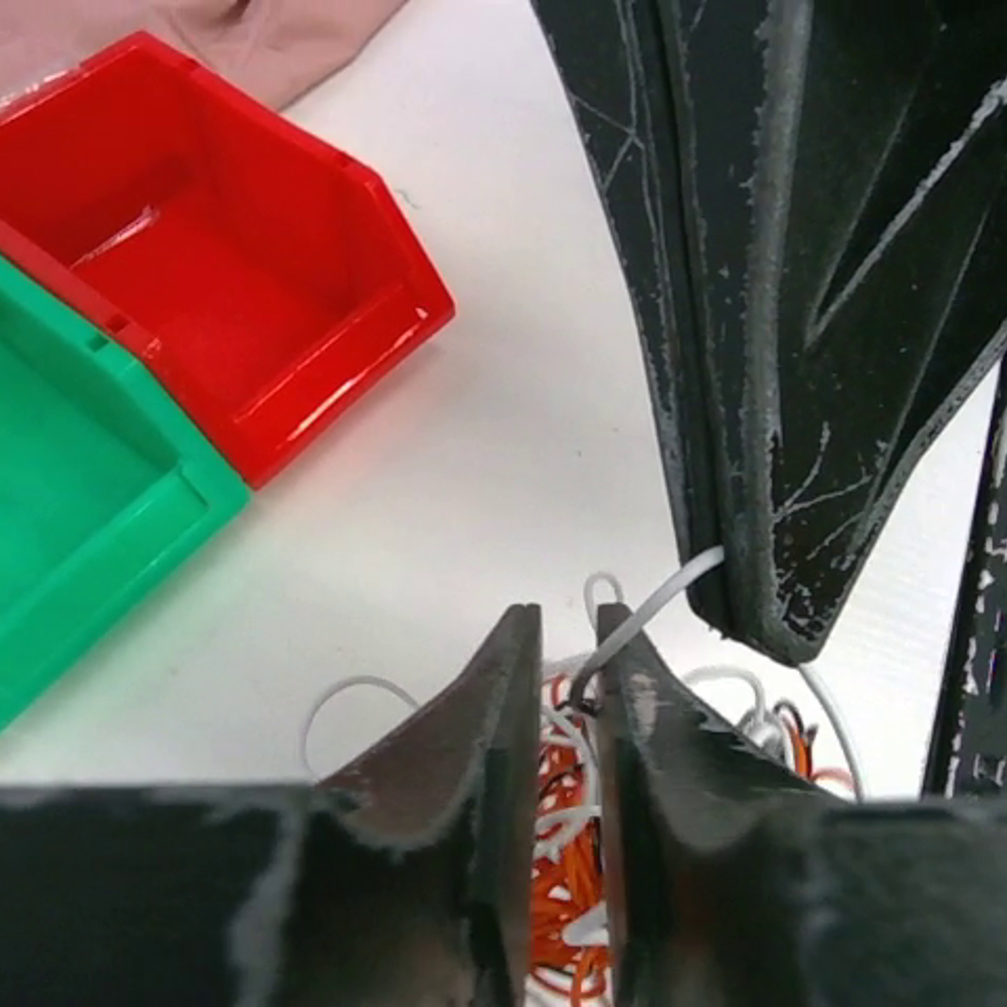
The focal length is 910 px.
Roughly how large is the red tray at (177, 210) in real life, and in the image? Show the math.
True size ≈ 18.4 cm
Opposite edges: (41, 89), (372, 380)
Size in the image = √((372 - 41)² + (380 - 89)²) = 441 px
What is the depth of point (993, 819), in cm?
3.3
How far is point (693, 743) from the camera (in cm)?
8.8
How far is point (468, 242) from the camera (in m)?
0.452
